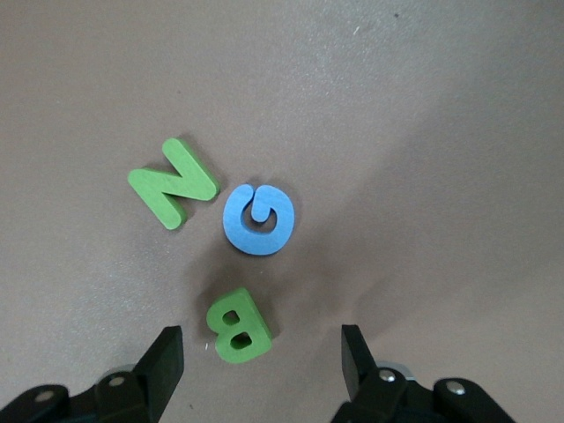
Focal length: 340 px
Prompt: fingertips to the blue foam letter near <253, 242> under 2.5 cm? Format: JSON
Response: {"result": false}

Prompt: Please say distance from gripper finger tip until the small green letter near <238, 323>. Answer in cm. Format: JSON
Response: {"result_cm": 1.7}

